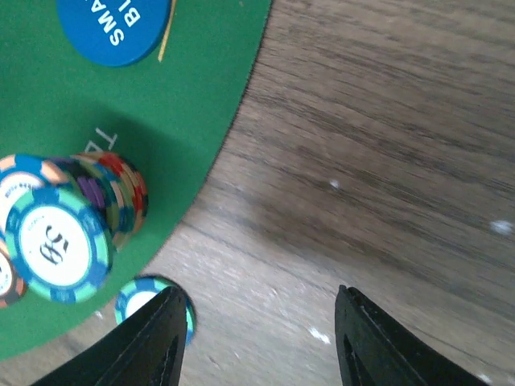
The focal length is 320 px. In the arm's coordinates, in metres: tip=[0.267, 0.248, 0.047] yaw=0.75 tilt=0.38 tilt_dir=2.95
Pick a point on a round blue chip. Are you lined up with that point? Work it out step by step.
Round blue chip: pixel (115, 32)
Where the gripper would land: (280, 266)
Gap right in the image ≈ -0.064 m
Gap up in the image ≈ 0.093 m
Image right, in the arm's axes = (cos(yaw), sin(yaw)) = (cos(0.75), sin(0.75)) = (0.732, 0.682)
Image up, in the arm's axes = (-sin(yaw), cos(yaw)) = (-0.682, 0.732)
Move = gap right × image right + gap up × image up = -0.064 × (0.732, 0.682) + 0.093 × (-0.682, 0.732) = (-0.110, 0.024) m
New position = tip + move = (0.267, 0.248) + (-0.110, 0.024) = (0.157, 0.272) m
Distance to move = √((-0.110)² + 0.024²) = 0.113 m
Lined up (within 0.02 m)? 0.113 ≥ 0.02, so no
